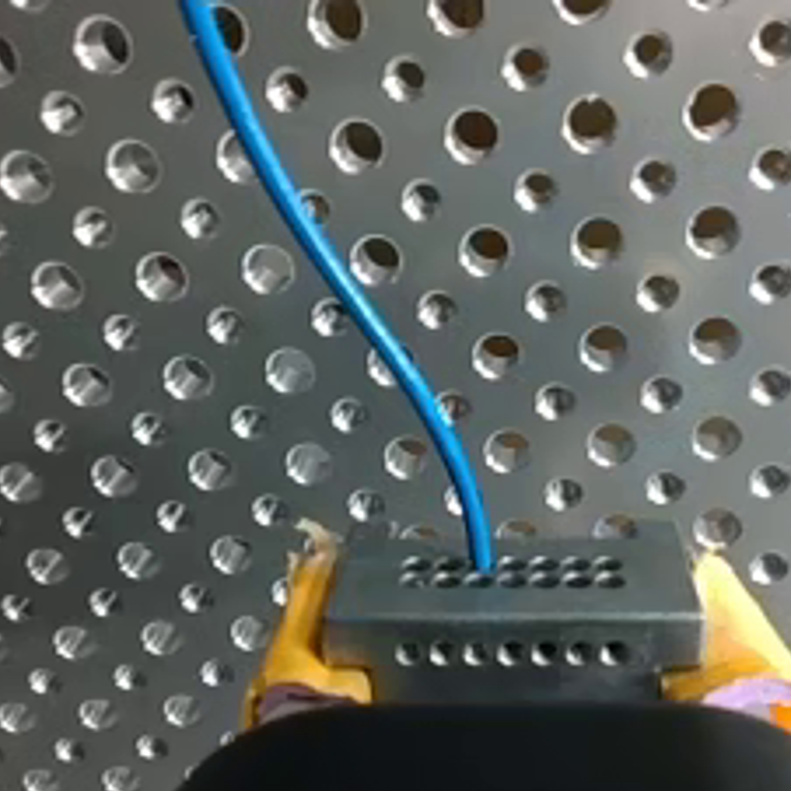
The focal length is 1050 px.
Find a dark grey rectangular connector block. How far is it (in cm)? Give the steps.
Location: (565, 628)
Edges: (326, 618), (697, 609)
Apparent span = sqrt((697 - 326)^2 + (618 - 609)^2) = 371 px
Physical span ≈ 4.3 cm
Depth = focal length * physical span / apparent span = 1050 * 4.3 / 371 = 12.2 cm
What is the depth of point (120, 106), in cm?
18.1
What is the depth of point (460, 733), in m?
0.090
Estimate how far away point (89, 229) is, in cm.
19.3
